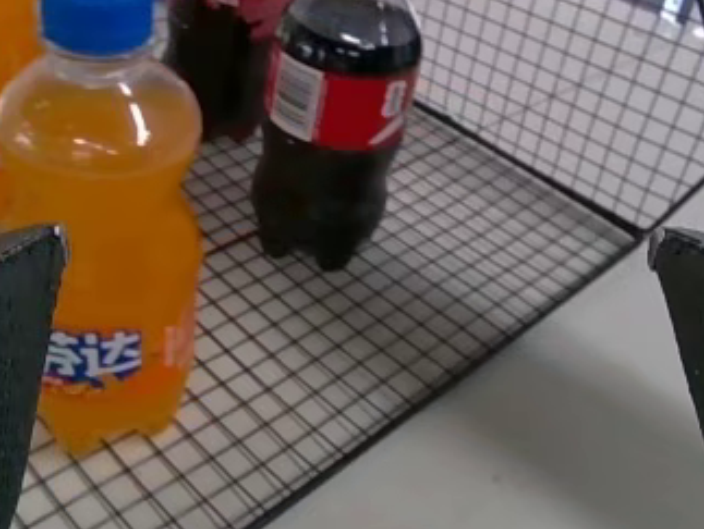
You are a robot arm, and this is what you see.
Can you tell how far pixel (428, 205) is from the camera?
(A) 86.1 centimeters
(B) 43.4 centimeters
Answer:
B
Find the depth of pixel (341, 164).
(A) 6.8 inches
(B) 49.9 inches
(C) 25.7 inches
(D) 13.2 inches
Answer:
D
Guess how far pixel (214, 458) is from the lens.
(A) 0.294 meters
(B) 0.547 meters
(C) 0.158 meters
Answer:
A
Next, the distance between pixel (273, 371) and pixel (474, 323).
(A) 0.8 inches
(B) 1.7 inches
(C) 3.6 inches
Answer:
C
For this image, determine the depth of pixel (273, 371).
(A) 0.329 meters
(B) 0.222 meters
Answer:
A
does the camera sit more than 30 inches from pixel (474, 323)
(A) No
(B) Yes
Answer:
A
